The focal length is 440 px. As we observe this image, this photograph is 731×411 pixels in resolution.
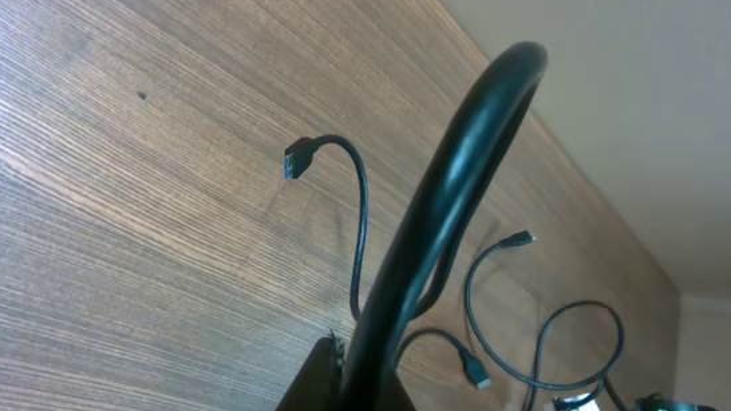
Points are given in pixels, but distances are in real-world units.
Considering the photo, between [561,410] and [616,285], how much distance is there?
0.354 m

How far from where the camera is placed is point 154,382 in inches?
10.99

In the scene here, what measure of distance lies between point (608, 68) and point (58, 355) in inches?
23.14

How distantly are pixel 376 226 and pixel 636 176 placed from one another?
1.564ft

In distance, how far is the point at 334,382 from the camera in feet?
0.242

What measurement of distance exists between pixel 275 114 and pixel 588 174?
0.553 meters

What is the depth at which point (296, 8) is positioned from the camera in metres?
0.374

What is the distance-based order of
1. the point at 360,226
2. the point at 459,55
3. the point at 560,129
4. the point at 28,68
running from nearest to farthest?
1. the point at 28,68
2. the point at 360,226
3. the point at 459,55
4. the point at 560,129

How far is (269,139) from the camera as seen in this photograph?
0.348 meters

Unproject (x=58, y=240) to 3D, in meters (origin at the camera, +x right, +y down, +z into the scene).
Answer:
(-0.184, 0.021, 0.251)

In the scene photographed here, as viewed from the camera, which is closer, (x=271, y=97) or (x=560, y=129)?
(x=271, y=97)

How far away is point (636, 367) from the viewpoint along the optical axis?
0.772 m

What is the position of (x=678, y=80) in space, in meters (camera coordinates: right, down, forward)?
(0.351, -0.140, 0.495)

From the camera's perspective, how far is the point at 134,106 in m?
0.285

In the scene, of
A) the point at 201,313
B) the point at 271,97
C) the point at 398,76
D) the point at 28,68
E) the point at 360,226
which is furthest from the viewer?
the point at 398,76

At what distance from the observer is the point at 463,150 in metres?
0.061

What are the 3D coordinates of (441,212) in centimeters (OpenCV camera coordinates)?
(1.1, 0.1, 6.2)

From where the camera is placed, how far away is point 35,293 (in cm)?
24.2

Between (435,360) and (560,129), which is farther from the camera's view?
(560,129)

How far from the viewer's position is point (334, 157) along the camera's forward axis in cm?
38.7

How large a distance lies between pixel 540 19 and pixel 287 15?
28.7cm

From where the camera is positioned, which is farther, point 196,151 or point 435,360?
point 435,360

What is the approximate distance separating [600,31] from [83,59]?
0.487 m
